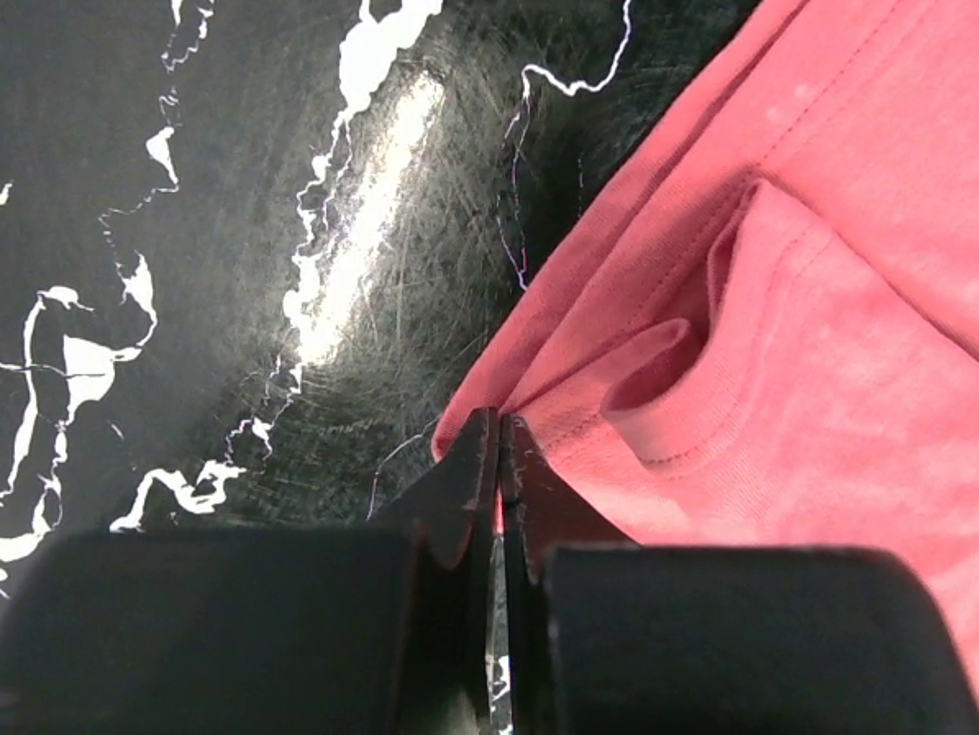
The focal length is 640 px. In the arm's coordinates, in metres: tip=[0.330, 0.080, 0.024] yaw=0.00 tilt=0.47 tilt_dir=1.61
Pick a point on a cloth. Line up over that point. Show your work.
Cloth: pixel (773, 345)
Going straight down, the gripper lands at: (504, 404)
Error right in the picture ≈ 0.058 m
Error up in the picture ≈ 0.023 m
Picture right, in the arm's axes = (cos(yaw), sin(yaw)) = (cos(0.00), sin(0.00)) = (1.000, 0.000)
Picture up, in the arm's axes = (-sin(yaw), cos(yaw)) = (0.000, 1.000)
Move = error right × picture right + error up × picture up = 0.058 × (1.000, 0.000) + 0.023 × (0.000, 1.000) = (0.058, 0.023) m
New position = tip + move = (0.330, 0.080) + (0.058, 0.023) = (0.388, 0.103) m
Distance to move = √(0.058² + 0.023²) = 0.062 m
Already lined up (within 0.02 m)? 0.062 ≥ 0.02, so no
